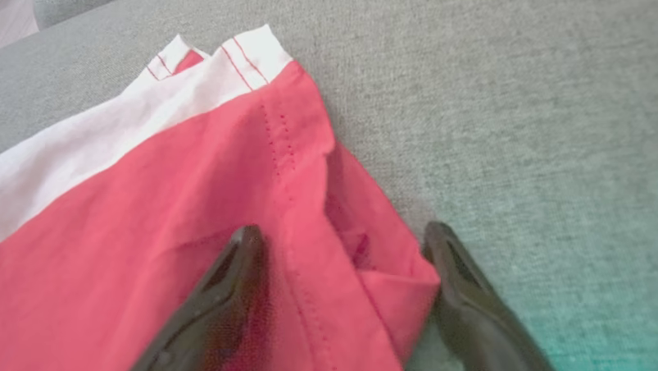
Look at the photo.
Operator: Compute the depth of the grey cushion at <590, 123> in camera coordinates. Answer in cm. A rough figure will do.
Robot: 10 cm
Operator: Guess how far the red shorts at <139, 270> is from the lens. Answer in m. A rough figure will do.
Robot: 0.10 m
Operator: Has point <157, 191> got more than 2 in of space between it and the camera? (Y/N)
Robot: Y
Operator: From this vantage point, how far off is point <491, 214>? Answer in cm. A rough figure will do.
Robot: 9 cm
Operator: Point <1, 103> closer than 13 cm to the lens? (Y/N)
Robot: N
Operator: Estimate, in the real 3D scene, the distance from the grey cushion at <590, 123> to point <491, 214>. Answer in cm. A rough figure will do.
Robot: 3 cm
